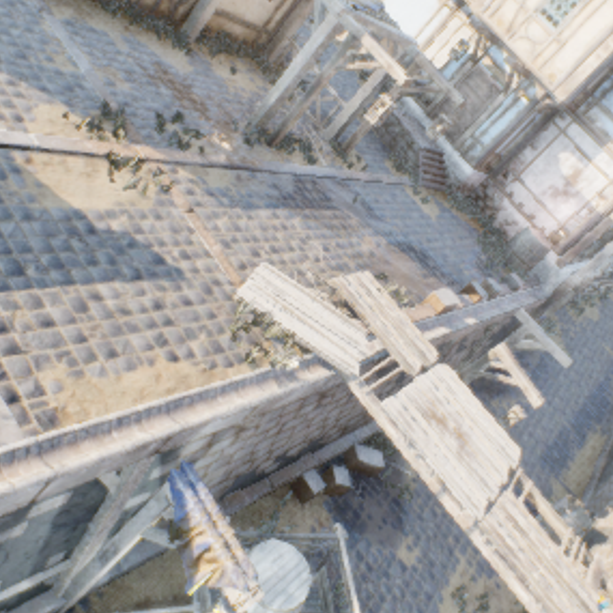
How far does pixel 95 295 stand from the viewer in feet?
26.5

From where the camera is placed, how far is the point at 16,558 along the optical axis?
24.5 feet

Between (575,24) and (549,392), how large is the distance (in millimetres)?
11154

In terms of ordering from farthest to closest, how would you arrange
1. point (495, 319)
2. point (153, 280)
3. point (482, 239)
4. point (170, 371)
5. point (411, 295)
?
point (482, 239), point (495, 319), point (411, 295), point (153, 280), point (170, 371)

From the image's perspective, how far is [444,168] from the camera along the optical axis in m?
19.6

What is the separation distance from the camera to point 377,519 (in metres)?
13.7

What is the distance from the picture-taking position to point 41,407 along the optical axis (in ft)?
21.9

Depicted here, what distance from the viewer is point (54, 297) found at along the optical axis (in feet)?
25.2

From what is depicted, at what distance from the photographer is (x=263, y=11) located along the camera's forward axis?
16026mm

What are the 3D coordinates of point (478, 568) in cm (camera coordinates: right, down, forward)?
(372, 552, 1467)

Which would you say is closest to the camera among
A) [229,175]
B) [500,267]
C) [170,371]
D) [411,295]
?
[170,371]

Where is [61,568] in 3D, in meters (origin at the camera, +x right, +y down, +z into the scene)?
(-2.75, 2.97, 8.34)

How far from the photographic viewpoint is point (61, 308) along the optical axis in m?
7.62

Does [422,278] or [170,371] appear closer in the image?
[170,371]

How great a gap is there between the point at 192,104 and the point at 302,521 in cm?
788

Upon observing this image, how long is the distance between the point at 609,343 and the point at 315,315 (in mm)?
19642

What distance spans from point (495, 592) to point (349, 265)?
25.3ft

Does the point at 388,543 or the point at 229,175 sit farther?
the point at 388,543

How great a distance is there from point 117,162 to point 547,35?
1312cm

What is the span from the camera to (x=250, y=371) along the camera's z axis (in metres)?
8.87

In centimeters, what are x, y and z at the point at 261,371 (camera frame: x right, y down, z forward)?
(-53, 79, 888)

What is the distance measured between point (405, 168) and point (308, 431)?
9.10 m

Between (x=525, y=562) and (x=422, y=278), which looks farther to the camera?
(x=422, y=278)
